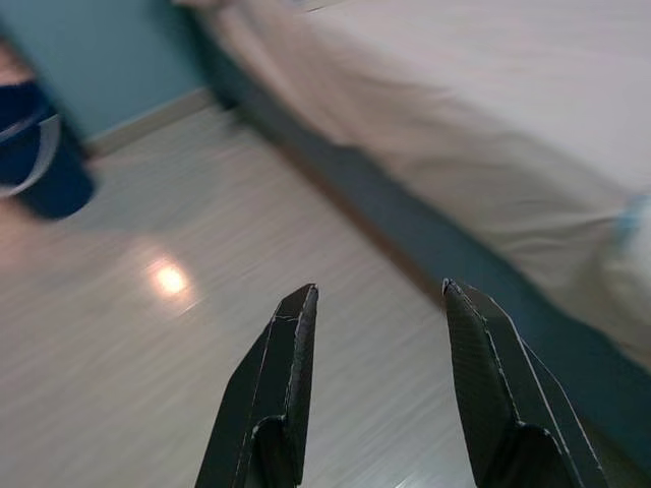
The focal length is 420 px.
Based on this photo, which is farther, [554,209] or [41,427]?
[41,427]

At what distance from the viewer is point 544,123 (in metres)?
0.40

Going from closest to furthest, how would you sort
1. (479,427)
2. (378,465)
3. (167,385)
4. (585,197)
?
(479,427) < (585,197) < (378,465) < (167,385)

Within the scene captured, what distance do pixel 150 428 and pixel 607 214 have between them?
2.554 feet

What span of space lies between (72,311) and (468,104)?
875 mm

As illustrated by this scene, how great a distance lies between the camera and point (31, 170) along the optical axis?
0.98 metres

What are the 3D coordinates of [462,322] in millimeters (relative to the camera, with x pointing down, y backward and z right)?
(17, -94, 30)

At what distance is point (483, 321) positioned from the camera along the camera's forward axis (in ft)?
0.28

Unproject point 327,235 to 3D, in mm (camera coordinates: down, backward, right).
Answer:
(-24, -929, -8)

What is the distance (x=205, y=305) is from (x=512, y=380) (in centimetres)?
82.4

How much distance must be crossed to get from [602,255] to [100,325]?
0.88 metres

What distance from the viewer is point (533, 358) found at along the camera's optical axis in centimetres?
7.6

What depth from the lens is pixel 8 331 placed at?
0.87 m

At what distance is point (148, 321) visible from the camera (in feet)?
2.74

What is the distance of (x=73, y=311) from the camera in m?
0.88

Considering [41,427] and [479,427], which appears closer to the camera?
[479,427]

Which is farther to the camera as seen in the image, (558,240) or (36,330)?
(36,330)

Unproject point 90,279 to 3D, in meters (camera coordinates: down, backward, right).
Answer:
(0.074, -0.928, -0.543)

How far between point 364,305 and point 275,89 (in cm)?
46.1

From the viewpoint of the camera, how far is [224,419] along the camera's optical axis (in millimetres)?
68

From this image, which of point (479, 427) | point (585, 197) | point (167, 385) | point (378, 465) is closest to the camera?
point (479, 427)

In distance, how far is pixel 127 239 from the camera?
1001 mm

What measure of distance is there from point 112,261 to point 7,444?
1.294 ft
